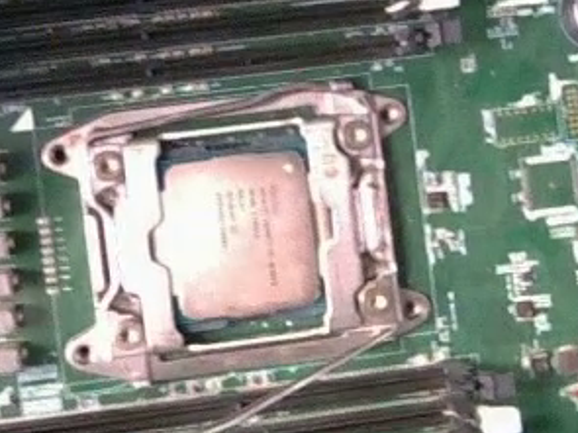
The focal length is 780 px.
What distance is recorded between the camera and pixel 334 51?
0.22m

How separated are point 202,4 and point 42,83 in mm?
50

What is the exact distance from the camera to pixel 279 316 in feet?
0.73

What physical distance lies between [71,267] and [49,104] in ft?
0.15

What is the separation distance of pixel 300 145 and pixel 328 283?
0.04 metres

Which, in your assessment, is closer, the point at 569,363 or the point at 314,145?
the point at 314,145

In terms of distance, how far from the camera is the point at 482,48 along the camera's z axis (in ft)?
0.77

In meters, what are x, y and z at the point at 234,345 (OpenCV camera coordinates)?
(-0.016, 0.035, 0.216)

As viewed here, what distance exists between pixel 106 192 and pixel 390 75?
88mm

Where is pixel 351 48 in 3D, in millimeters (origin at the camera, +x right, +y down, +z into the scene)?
(17, -48, 223)

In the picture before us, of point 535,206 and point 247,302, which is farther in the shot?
point 535,206

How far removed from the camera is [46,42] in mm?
205

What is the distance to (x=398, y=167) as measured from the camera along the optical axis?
0.755 ft

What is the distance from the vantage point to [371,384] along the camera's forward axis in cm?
22.6

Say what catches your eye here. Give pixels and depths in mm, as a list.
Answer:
- cpu cover (118, 243): 209 mm

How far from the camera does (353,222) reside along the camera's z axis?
22.1cm

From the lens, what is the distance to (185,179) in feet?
0.69
